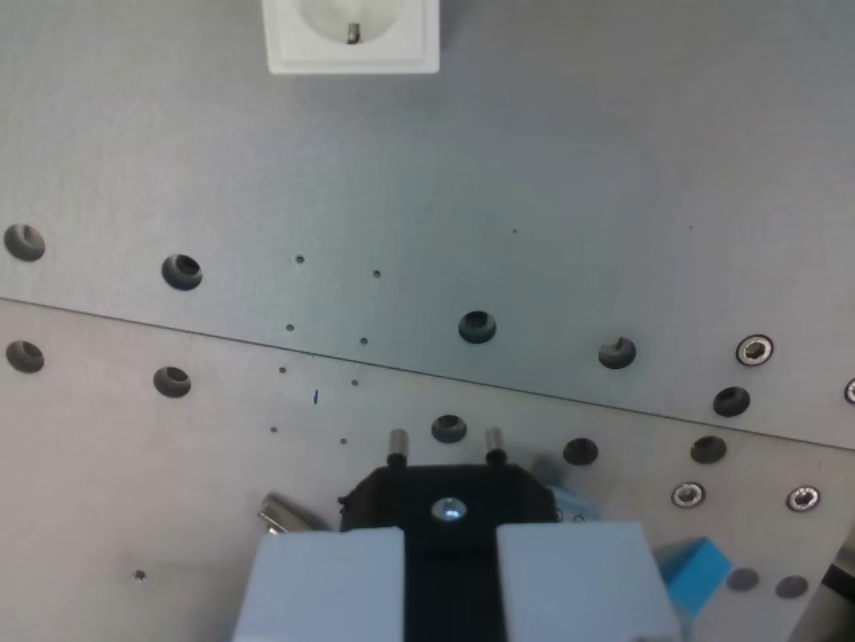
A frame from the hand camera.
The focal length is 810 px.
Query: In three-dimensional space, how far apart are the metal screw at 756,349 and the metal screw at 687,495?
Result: Best guess: 9 cm.
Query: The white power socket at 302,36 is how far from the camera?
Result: Roughly 28 cm from the viewpoint.
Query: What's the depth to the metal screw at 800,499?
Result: I'd estimate 44 cm.
